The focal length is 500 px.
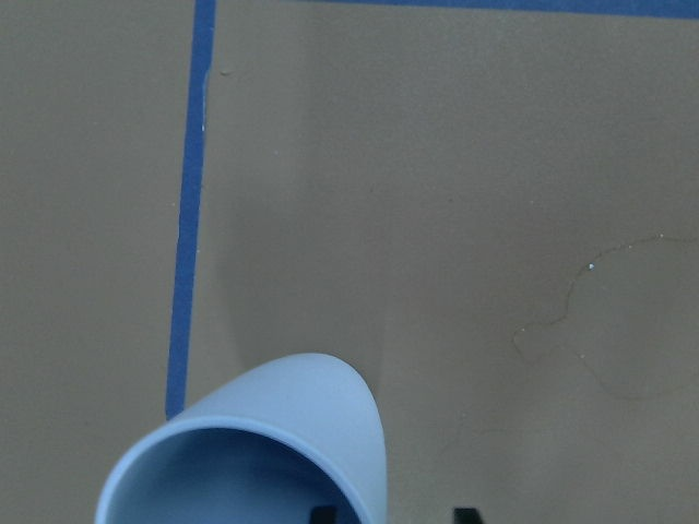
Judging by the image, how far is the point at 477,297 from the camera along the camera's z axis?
0.730 feet

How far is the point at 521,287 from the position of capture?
22.0cm

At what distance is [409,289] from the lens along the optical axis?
22.7cm

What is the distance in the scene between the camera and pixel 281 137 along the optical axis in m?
0.228

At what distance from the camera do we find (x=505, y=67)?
21.1 cm

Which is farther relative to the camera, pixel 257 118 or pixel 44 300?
pixel 44 300

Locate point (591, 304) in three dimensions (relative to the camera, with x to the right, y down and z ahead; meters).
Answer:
(0.104, 0.019, 0.216)

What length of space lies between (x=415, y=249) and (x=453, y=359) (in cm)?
5.3

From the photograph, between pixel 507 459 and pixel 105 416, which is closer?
pixel 507 459

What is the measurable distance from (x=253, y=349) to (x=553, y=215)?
148 millimetres

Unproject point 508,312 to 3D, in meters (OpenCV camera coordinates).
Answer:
(0.070, 0.023, 0.221)

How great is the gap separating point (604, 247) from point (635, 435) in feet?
0.276

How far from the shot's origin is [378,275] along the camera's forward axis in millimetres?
228

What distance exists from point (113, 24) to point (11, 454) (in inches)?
8.91

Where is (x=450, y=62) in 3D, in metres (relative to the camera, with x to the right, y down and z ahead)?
(0.043, -0.084, 0.214)

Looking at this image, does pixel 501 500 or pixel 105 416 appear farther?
pixel 105 416

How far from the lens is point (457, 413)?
22.9cm

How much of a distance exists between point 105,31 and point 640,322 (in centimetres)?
27.4

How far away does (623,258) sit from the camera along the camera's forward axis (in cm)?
21.2

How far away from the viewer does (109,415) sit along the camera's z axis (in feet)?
0.836

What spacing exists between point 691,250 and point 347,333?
15.0 cm
